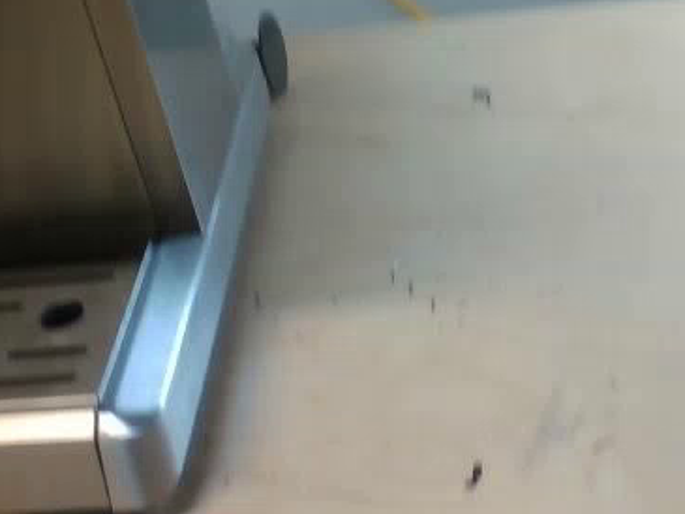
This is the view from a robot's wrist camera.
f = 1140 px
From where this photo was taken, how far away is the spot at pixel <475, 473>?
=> ~0.466m
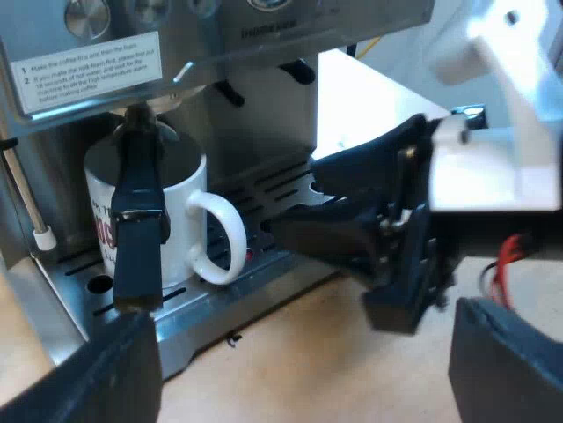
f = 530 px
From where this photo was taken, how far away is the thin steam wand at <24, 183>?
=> ~0.356m
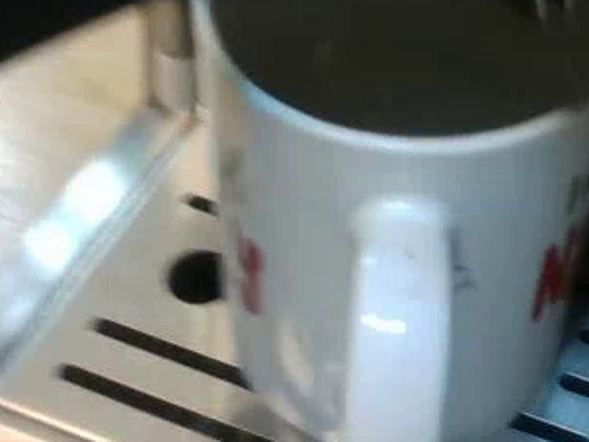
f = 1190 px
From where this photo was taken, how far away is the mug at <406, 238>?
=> ~0.198m
